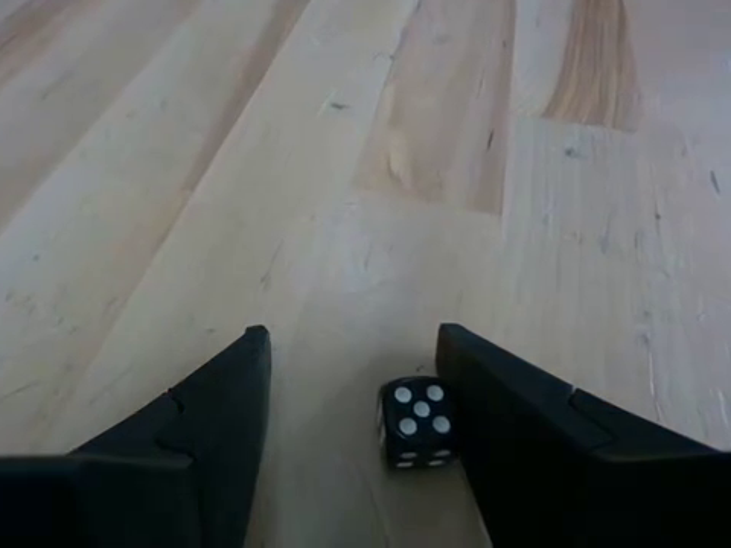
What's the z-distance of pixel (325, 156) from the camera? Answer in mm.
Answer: 151
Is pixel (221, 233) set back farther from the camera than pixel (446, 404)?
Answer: Yes
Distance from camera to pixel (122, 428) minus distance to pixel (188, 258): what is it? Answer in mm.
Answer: -64
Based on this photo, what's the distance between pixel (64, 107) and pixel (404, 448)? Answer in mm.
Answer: 157
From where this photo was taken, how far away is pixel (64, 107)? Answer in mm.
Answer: 160
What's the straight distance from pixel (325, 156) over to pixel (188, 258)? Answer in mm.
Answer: 53
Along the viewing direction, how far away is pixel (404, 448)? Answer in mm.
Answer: 93
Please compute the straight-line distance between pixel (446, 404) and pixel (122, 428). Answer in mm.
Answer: 59
